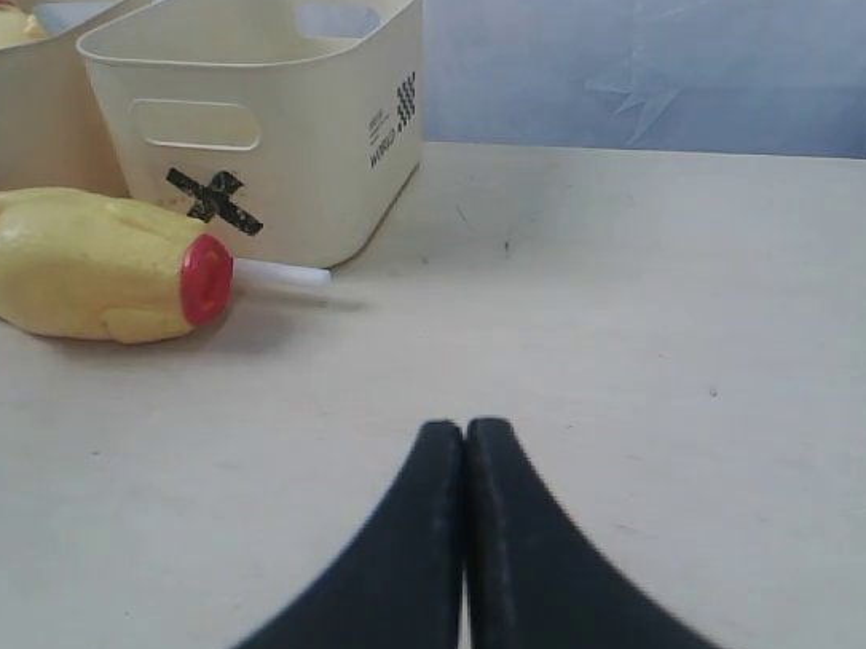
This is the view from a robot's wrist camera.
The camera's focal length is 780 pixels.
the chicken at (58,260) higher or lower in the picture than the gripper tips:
higher
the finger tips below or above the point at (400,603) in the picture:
above
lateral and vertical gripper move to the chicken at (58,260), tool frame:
left by 20.7 centimetres, down by 6.9 centimetres
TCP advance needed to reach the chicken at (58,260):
28.7 centimetres
